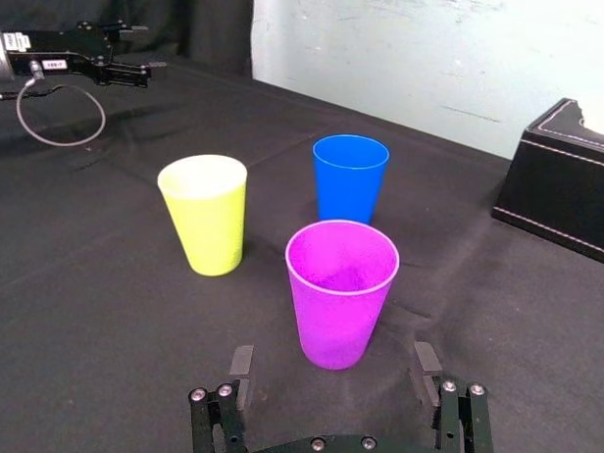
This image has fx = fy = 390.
If I'm looking through this camera, how far away is the surface at <382, 419>?
That's 223mm.
Depth estimate for the surface at <266, 406>, please.
It's 229mm away.
i need the depth for the surface at <250, 101>
The depth is 650mm.
How far does the surface at <18, 232> lie from the point of view of this shot?
Looks like 357mm.
Identify whichever of the surface at <167, 87> and the surface at <136, 365> lies farther from the camera.
That would be the surface at <167, 87>.
